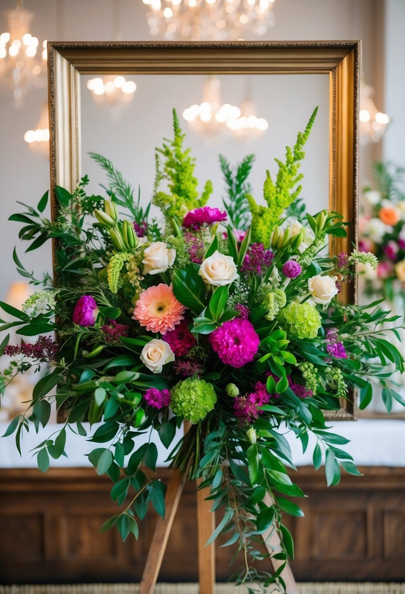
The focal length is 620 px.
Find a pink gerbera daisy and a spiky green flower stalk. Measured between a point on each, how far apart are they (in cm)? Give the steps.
Pink gerbera daisy: at (159, 308), depth ~ 121.1 cm
Spiky green flower stalk: at (280, 190), depth ~ 140.4 cm
Gap in the image plane ~ 37.1 cm
Depth gap = 140.4 - 121.1 = 19.3 cm
Total distance = sqrt(gap in the image plane**2 + depth gap**2) = sqrt(37.1**2 + 19.3**2) = 41.8 cm
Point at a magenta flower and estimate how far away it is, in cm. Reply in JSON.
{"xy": [235, 342], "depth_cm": 115.4}
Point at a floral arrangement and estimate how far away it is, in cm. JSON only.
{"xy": [385, 231], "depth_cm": 204.8}
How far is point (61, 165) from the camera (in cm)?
161.1
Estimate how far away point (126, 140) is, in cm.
168.9
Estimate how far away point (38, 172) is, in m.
1.857
